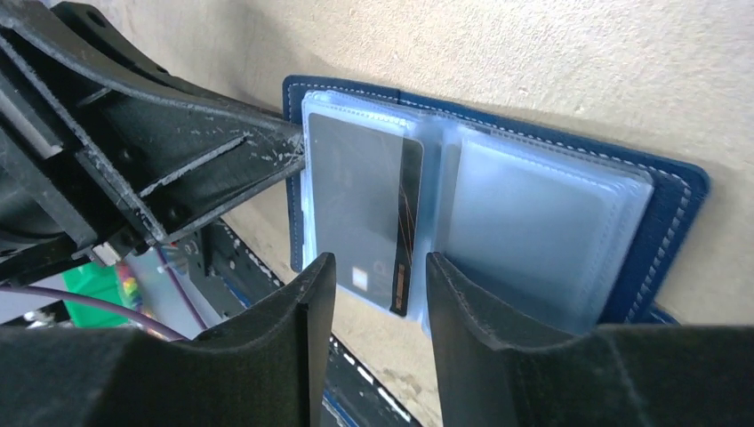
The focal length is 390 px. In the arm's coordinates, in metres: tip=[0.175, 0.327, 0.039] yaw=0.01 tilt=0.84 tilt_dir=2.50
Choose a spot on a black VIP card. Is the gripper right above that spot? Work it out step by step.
Black VIP card: pixel (364, 165)
Going straight down, the gripper lands at: (399, 248)
Error right in the image: about -0.015 m
Error up in the image: about 0.033 m
Image right, in the arm's axes = (cos(yaw), sin(yaw)) = (cos(0.01), sin(0.01)) = (1.000, 0.010)
Image up, in the arm's axes = (-sin(yaw), cos(yaw)) = (-0.010, 1.000)
Move = error right * image right + error up * image up = -0.015 * (1.000, 0.010) + 0.033 * (-0.010, 1.000) = (-0.015, 0.033) m
New position = tip + move = (0.175, 0.327) + (-0.015, 0.033) = (0.160, 0.360) m
Length of the move = sqrt((-0.015)^2 + 0.033^2) = 0.036 m
Lined up (within 0.02 m)? 0.036 >= 0.02, so no
